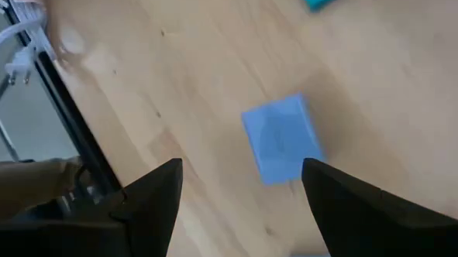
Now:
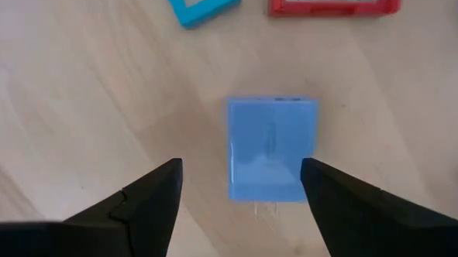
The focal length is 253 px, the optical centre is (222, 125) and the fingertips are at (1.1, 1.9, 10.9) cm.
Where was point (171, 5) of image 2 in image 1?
out of view
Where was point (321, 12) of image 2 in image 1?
out of view
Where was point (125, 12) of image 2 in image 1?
[266, 12]
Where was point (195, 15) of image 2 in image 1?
out of view
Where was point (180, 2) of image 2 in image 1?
out of view
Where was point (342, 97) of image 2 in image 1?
out of view
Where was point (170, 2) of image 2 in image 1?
out of view
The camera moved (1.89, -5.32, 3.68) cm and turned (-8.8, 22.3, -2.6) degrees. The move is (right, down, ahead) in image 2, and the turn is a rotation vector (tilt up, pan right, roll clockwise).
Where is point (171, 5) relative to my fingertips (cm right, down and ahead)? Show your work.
Same point in image 1: out of view, so can't triangulate
Estimated depth ≈ 12.8 cm
Right of the camera = (x - centre x) × depth / focal length = (171 - 222) × 12.8 / 253 = -2.6 cm
Down from the camera = (y - centre y) × depth / focal length = (5 - 125) × 12.8 / 253 = -6.1 cm
Offset = (right, down, depth) - fingertips = (-2.6, -6.1, 12.8) - (1.1, 1.9, 10.9) = (-3.7, -8.0, 1.9) cm
Between the fingers? no
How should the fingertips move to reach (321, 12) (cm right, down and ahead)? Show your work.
Same point in image 1: out of view, so can't triangulate
Estimated depth ≈ 13.2 cm
Right of the camera = (x - centre x) × depth / focal length = (321 - 222) × 13.2 / 253 = 5.2 cm
Down from the camera = (y - centre y) × depth / focal length = (12 - 125) × 13.2 / 253 = -5.9 cm
Offset = (right, down, depth) - fingertips = (5.2, -5.9, 13.2) - (1.1, 1.9, 10.9) = (4.1, -7.8, 2.3) cm
Between the fingers? no
